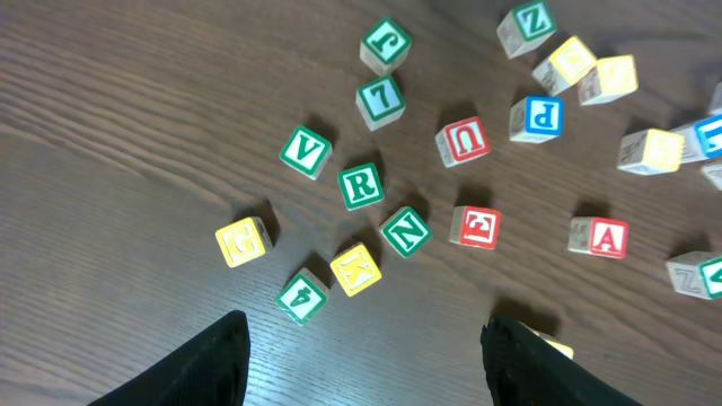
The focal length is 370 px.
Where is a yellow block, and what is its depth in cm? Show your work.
Position in the image: (572, 58)
Edge pixels: (561, 46), (585, 74)
Span in pixels = sqrt((585 - 561)**2 + (74 - 46)**2) = 37 px
Physical span ~ 2.9 cm
Distance from the camera = focal length * physical span / span in pixels = 370 * 2.9 / 37 = 29.0 cm
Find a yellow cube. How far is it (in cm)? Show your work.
Position in the image: (244, 241)
Edge pixels: (236, 222), (251, 258)
Span in pixels = sqrt((251 - 236)**2 + (258 - 222)**2) = 39 px
Physical span ~ 3.0 cm
Distance from the camera = focal length * physical span / span in pixels = 370 * 3.0 / 39 = 28.5 cm
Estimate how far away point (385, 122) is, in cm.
30.6
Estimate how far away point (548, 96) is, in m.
0.32
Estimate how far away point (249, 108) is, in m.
0.31
